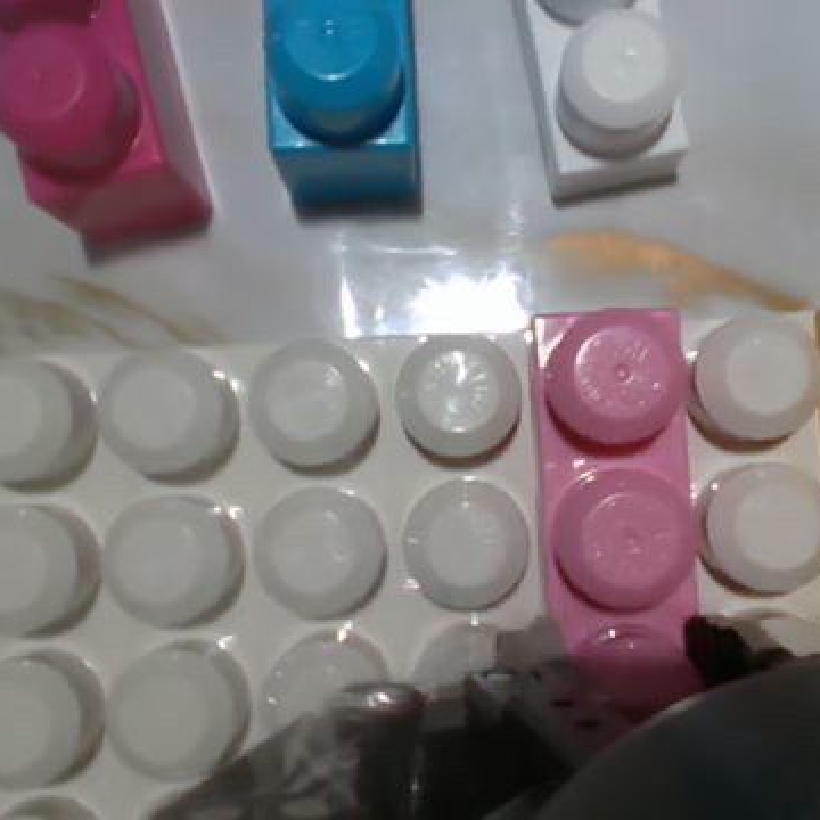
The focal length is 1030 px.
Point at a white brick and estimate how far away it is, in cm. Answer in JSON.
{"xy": [611, 92], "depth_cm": 22.1}
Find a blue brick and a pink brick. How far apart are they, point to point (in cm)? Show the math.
Blue brick: pixel (342, 92), depth ~ 20.6 cm
Pink brick: pixel (618, 493), depth ~ 20.7 cm
Offset across the image ~ 9.7 cm
Depth offset = 20.7 - 20.6 = 0.1 cm
Distance = sqrt(offset across the image**2 + depth offset**2) = sqrt(9.7**2 + 0.1**2) = 9.7 cm
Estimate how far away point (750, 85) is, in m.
0.260
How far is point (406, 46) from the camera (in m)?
0.228
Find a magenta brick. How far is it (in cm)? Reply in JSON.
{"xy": [85, 115], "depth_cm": 20.7}
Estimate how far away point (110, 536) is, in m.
0.218
